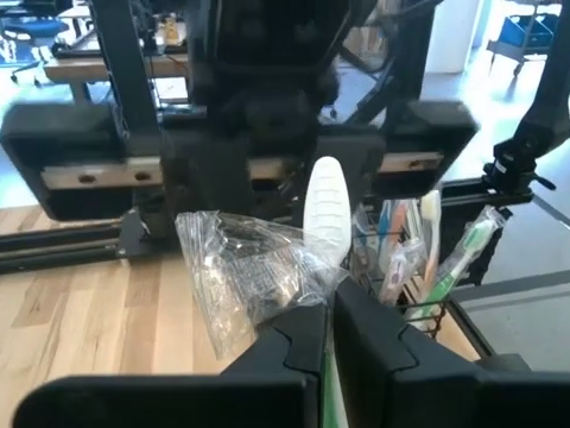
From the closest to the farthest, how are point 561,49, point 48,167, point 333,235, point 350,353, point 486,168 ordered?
1. point 350,353
2. point 333,235
3. point 48,167
4. point 561,49
5. point 486,168

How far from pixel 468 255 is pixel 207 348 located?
29.8 cm

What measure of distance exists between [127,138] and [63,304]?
445 mm

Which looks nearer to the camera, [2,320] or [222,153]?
[222,153]

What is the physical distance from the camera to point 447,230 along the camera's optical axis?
2.201 ft

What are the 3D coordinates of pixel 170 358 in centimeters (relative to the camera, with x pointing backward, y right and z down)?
(-43.3, -12.9, 16.3)

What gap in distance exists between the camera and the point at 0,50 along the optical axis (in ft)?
12.23

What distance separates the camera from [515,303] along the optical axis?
5.104 ft

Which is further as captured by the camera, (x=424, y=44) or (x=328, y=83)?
(x=424, y=44)

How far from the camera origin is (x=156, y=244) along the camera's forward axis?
1.859ft

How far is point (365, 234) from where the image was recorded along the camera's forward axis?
0.45 metres

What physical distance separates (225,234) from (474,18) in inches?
169.08

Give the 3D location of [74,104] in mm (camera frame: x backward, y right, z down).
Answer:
(-130, -70, -37)

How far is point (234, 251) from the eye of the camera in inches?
4.75

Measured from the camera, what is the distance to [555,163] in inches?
100.61

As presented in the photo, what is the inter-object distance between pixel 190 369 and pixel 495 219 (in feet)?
1.12

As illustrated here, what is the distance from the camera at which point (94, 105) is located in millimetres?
131
